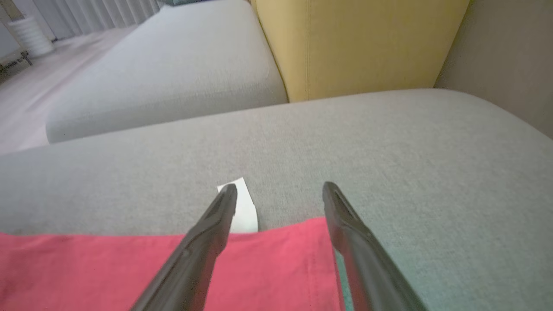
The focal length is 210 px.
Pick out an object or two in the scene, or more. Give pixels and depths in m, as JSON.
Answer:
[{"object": "yellow back cushion", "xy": [358, 43], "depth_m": 0.352}]

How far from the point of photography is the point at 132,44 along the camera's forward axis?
641 mm

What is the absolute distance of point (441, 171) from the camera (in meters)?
0.195

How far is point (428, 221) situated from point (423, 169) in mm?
58

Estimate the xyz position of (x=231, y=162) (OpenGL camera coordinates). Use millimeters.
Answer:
(-47, 11, -221)

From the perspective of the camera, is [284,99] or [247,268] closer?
[247,268]

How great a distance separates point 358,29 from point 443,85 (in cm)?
24.2

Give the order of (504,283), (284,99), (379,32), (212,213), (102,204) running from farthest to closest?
1. (284,99)
2. (379,32)
3. (102,204)
4. (504,283)
5. (212,213)

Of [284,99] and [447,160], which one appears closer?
[447,160]

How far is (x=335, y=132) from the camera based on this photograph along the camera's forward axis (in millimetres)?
248

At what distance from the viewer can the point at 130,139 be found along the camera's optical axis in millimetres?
282

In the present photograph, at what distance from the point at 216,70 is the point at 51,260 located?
0.435 metres

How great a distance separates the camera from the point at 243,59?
0.506 meters

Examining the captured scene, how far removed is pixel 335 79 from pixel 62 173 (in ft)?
1.412

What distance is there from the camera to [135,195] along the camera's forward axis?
19.9cm

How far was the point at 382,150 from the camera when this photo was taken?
0.219 metres

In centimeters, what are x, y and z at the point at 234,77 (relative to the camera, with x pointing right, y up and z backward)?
(-9.2, 20.6, -45.9)

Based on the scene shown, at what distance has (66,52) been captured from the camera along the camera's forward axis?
87.23 inches
